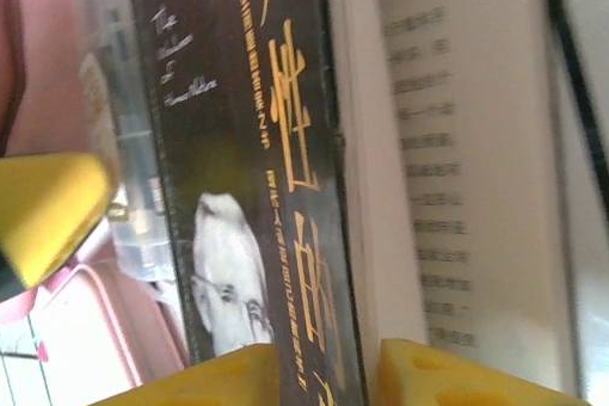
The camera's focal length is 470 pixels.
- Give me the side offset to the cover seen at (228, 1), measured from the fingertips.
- left: 0.9 inches
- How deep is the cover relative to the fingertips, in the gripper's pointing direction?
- approx. 2.2 inches
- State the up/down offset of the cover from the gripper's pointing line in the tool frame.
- up: 2.5 inches
